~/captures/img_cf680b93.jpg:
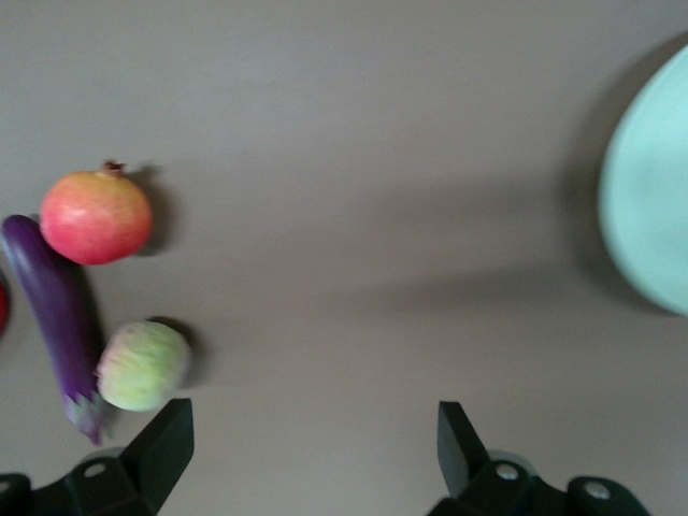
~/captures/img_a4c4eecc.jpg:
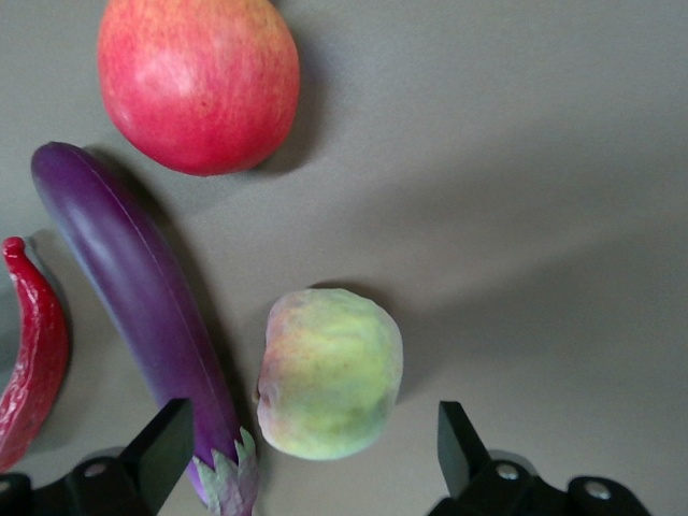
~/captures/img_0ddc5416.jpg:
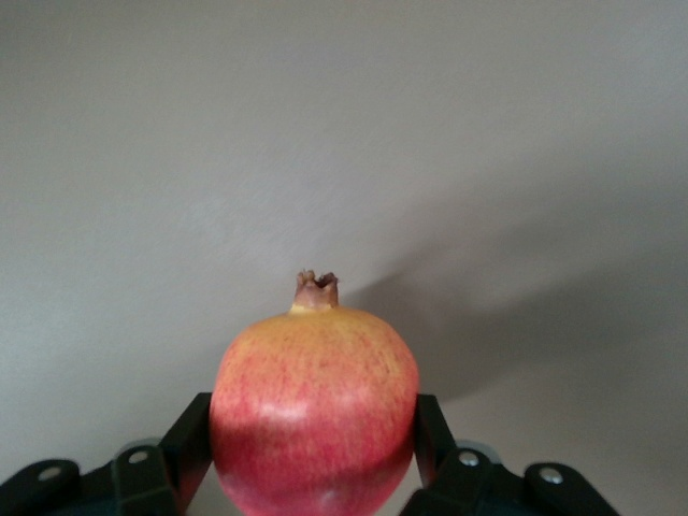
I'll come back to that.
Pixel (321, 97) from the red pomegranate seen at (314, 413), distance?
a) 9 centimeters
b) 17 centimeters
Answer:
b) 17 centimeters
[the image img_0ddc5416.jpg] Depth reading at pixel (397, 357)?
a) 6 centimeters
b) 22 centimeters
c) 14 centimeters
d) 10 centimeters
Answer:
c) 14 centimeters
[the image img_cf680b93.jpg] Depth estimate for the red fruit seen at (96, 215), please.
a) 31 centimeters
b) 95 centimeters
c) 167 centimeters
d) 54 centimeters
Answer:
a) 31 centimeters
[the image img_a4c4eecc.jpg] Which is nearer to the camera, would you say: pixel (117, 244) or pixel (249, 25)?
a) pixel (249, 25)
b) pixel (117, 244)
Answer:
a) pixel (249, 25)
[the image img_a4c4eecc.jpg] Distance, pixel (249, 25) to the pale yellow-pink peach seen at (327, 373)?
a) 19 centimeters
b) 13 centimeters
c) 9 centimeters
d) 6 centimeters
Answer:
b) 13 centimeters
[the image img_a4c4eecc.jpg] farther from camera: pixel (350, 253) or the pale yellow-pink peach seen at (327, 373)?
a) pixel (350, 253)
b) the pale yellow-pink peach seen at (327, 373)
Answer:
a) pixel (350, 253)
